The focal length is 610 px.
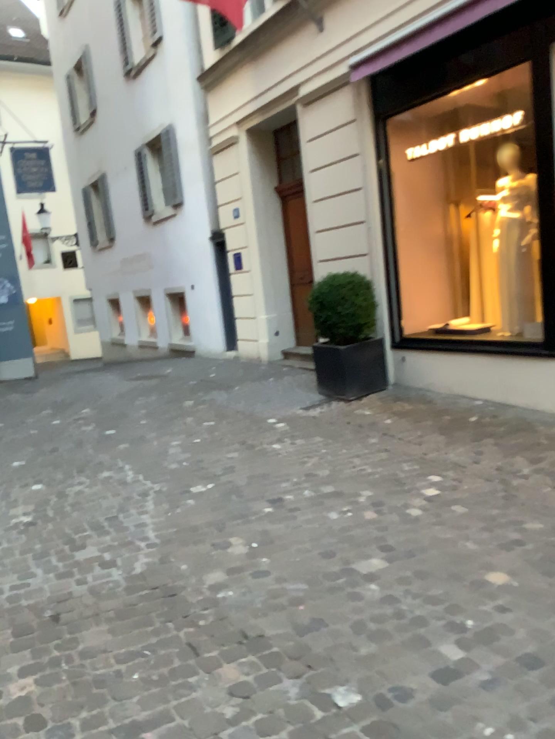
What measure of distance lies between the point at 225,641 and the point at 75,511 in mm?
1795

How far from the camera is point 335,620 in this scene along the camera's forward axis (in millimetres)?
2539

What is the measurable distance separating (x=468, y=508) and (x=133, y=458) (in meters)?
2.68

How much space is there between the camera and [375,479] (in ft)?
14.0

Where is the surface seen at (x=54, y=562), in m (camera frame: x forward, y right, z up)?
(3.16, -1.15, -1.05)

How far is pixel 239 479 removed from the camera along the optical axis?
438 centimetres

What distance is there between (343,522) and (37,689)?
1.87 meters

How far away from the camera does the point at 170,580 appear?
2.93m

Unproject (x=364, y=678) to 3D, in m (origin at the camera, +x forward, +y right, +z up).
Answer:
(2.17, 0.31, -1.13)

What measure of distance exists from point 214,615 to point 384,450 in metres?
2.62

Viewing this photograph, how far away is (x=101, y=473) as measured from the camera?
4.61m

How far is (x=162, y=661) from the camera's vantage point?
7.59ft

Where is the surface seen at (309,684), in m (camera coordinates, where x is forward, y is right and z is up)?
(2.15, 0.12, -1.15)

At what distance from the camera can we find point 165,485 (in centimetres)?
431

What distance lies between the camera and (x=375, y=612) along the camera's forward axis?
2.59 meters

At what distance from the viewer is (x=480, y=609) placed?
259 cm
